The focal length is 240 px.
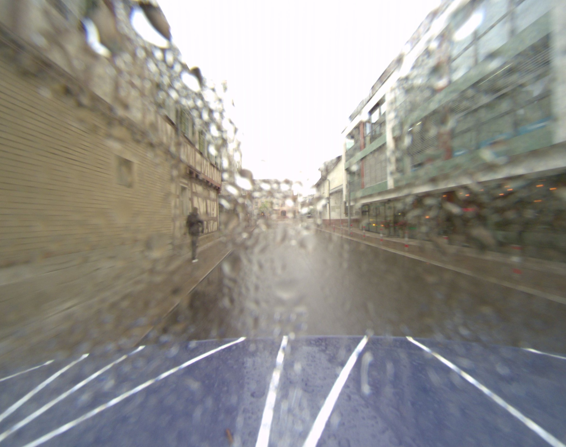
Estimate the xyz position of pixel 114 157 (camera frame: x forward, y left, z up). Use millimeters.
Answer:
(5121, 3582, 1407)

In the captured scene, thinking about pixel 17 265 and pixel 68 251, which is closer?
pixel 17 265

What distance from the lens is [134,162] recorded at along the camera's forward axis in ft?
19.5

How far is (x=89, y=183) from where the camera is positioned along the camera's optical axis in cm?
441

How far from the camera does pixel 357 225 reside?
87.0ft

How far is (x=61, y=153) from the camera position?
12.6ft

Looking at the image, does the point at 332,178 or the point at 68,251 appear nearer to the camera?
the point at 68,251

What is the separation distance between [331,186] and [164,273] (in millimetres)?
23534

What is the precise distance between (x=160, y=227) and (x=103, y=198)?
2.59m

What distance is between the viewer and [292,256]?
922cm

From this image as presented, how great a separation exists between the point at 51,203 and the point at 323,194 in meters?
29.6

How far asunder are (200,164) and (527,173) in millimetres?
11712

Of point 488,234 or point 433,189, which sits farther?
point 433,189

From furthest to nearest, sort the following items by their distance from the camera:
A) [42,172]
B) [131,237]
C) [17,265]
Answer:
[131,237], [42,172], [17,265]

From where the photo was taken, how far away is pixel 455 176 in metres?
9.05

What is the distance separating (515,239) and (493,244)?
1.05 metres

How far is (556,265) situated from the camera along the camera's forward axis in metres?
6.91

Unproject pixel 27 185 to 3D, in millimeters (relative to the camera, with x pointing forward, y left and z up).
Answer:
(3291, 3464, 526)

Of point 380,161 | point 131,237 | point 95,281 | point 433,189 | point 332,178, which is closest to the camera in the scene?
point 95,281

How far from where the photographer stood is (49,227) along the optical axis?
3.65 metres

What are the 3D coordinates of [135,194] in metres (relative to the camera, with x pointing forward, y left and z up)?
(5.95, 3.61, 0.72)

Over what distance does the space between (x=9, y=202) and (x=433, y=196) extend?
15696 millimetres

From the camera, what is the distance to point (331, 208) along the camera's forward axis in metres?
27.8
